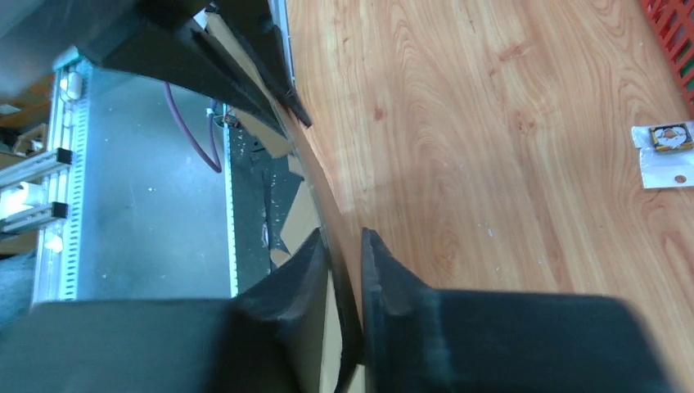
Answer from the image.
[request] Give the depth of the point at x=458, y=115 relative to the camera.
A) 16.3 inches
B) 4.3 inches
C) 8.4 inches
D) 31.6 inches
[reply] A
[request] Guess how far the point at x=592, y=54 is from the lens.
A) 14.5 inches
B) 8.5 inches
[reply] A
[request] what is distance of the point at x=37, y=133 to the camera
A) 144.9 inches
B) 84.3 inches
[reply] B
[request] Checking: how far is the point at x=171, y=127 from my camera right now?
A) 23.6 inches
B) 11.8 inches
[reply] A
[request] Quick one: depth of the point at x=97, y=156?
A) 26.1 inches
B) 14.4 inches
[reply] A
[request] Need depth of the point at x=412, y=163 from the camera.
A) 16.7 inches
B) 4.7 inches
C) 8.9 inches
[reply] A
[request] Would the point at x=317, y=98 be more than 39 inches from the camera in this shot?
A) Yes
B) No
[reply] B
